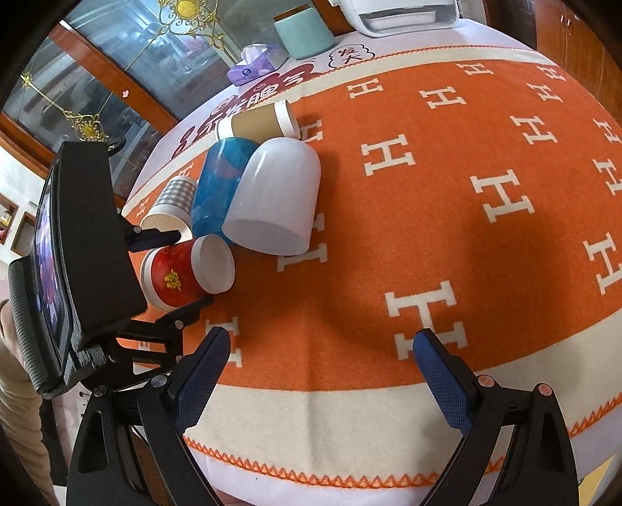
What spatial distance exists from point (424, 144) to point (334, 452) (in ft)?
0.870

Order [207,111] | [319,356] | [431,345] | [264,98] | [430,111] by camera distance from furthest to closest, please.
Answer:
[207,111] > [264,98] > [430,111] > [319,356] > [431,345]

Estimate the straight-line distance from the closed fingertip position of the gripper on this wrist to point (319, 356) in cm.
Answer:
4.3

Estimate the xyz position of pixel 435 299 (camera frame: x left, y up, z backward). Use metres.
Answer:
(-0.075, -0.021, -0.144)

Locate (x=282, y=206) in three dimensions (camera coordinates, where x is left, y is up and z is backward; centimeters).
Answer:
(2.7, 4.1, -15.9)

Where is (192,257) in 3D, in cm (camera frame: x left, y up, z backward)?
(10.7, 0.8, -17.7)

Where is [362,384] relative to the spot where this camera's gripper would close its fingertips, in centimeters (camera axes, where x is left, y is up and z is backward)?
(-2.6, -4.1, -1.4)

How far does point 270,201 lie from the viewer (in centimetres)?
15.7

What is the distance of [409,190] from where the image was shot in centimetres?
17.9

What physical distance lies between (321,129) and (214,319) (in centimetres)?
24.2

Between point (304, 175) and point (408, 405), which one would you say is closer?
point (408, 405)

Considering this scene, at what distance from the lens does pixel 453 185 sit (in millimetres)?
164

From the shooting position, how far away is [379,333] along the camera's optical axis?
0.152 metres

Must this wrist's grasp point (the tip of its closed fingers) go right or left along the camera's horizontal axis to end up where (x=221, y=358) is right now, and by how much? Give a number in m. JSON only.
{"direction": "left", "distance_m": 0.049}

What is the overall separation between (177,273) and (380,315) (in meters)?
0.167

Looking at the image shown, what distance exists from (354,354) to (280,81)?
0.512 m

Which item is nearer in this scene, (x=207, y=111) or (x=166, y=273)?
(x=166, y=273)

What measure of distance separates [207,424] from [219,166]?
0.255 meters

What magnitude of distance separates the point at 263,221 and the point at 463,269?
13.9cm

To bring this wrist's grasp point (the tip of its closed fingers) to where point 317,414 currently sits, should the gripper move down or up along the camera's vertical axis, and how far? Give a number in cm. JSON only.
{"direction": "down", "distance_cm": 6.8}

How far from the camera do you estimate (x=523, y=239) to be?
0.127m

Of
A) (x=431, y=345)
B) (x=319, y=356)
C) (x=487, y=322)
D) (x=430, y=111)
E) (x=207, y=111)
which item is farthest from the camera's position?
(x=207, y=111)

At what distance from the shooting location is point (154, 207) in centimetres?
22.9

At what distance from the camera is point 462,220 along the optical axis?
152 mm

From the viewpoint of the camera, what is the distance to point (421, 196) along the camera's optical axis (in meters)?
0.172

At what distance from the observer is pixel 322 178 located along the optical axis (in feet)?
0.721
